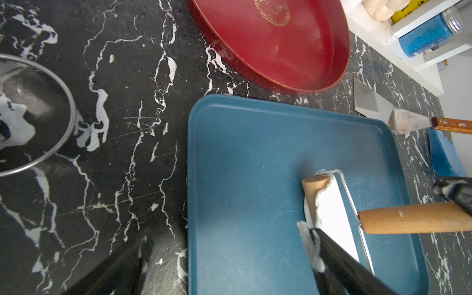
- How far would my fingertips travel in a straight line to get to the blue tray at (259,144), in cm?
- 11.8 centimetres
